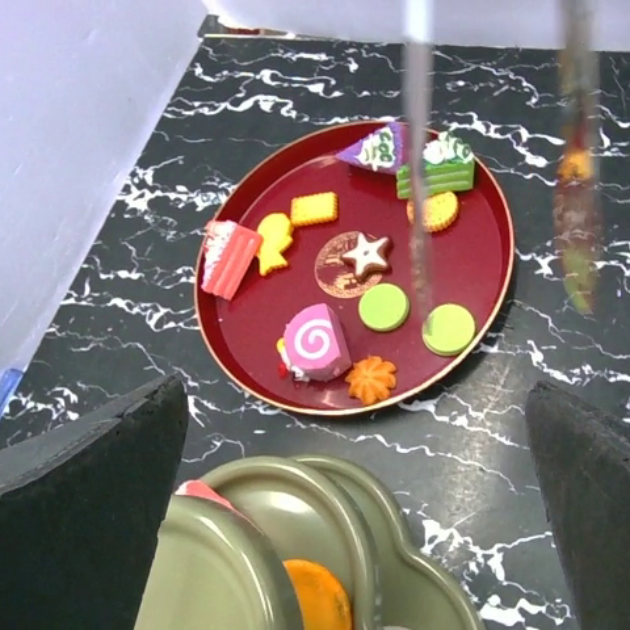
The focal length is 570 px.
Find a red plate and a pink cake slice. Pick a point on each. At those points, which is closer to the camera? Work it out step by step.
Red plate: pixel (244, 322), depth ≈ 54.5 cm
Pink cake slice: pixel (318, 355), depth ≈ 47.5 cm
Comparison: 47.5 < 54.5
Closer to the camera: pink cake slice
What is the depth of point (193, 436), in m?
0.52
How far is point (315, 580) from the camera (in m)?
0.28
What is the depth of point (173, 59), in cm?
71.6
